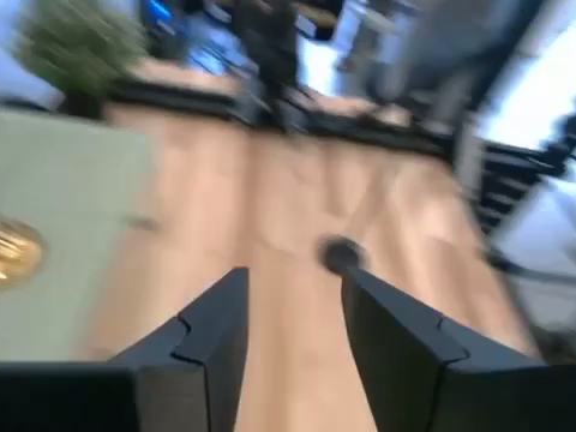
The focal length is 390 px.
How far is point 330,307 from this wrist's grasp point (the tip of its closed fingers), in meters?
0.41

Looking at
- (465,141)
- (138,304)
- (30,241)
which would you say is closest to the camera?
(30,241)

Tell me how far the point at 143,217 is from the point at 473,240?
0.53m

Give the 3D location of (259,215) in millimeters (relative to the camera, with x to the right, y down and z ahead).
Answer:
(-44, -1, 593)

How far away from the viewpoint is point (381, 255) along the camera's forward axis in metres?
0.59

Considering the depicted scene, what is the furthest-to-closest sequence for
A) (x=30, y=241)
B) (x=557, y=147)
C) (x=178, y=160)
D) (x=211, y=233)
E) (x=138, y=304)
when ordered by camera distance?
(x=557, y=147)
(x=178, y=160)
(x=211, y=233)
(x=138, y=304)
(x=30, y=241)

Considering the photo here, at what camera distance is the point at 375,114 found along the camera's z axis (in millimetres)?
779

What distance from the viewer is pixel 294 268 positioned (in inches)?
21.09

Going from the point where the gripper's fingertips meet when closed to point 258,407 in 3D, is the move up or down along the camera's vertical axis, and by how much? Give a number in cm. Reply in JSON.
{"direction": "down", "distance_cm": 17.5}

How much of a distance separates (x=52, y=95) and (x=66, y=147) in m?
0.35

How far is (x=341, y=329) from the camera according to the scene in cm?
48.3

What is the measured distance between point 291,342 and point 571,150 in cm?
74.2

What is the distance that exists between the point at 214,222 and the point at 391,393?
50.3 centimetres

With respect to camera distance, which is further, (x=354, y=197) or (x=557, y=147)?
(x=557, y=147)

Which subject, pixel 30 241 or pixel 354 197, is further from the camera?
pixel 354 197

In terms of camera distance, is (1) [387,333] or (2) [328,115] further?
(2) [328,115]

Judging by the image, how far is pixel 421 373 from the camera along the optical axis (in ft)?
0.21

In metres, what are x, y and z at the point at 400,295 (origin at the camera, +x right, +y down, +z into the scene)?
(0.024, 0.017, 0.086)

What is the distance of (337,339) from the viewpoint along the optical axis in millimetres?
472

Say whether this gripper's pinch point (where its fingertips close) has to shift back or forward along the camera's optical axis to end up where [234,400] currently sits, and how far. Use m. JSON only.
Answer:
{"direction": "back", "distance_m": 0.029}

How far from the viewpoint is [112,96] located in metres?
0.72

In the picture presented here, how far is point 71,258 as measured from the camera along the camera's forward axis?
0.31 meters

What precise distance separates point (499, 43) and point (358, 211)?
0.36 m

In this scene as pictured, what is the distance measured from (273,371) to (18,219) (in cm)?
29.5

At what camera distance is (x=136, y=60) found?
58.3 centimetres

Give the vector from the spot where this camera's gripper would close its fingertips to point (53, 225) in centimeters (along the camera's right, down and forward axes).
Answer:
(-21.2, -1.2, 22.2)

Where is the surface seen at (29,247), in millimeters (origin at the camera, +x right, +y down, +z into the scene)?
(-213, 26, 305)
